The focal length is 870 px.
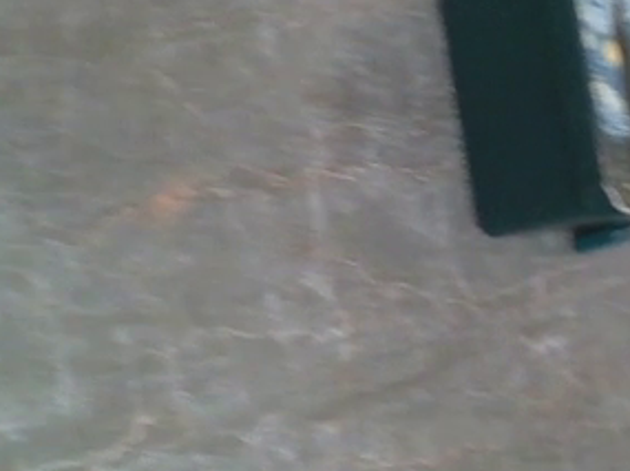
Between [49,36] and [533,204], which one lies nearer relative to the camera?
[49,36]

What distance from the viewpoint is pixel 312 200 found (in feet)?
1.100

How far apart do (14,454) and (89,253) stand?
0.062 m

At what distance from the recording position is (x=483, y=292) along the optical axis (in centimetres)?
38.6

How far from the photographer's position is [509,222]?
378 millimetres

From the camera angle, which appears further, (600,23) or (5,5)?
(600,23)

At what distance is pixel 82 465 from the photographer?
26.6 cm

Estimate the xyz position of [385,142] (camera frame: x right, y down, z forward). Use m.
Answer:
(0.030, -0.039, 0.364)

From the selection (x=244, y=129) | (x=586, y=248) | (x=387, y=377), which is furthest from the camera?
(x=586, y=248)

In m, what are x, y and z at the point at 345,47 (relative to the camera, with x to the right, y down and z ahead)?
(0.013, -0.078, 0.359)

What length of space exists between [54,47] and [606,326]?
30.2 cm

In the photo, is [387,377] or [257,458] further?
[387,377]

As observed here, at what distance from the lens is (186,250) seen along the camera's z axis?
0.299 metres

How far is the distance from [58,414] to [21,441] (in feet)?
0.041

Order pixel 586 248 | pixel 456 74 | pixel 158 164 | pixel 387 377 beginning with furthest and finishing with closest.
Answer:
pixel 586 248 → pixel 456 74 → pixel 387 377 → pixel 158 164

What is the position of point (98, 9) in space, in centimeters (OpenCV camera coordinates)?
(-7.0, -7.4, 29.3)

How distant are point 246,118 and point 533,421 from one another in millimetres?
193

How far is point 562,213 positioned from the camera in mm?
353

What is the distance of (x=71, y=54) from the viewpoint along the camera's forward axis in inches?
11.24

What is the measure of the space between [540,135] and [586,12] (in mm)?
54

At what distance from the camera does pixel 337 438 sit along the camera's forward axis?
32.4 cm

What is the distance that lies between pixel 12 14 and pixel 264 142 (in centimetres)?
9.5

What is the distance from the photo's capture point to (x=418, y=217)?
1.210 feet
